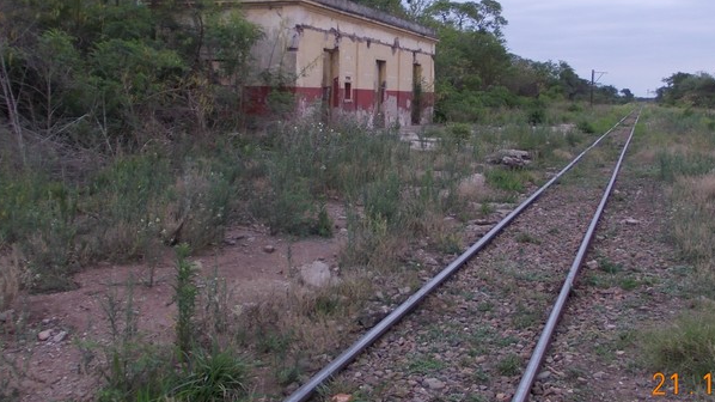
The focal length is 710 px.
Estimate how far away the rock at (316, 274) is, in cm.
701.2
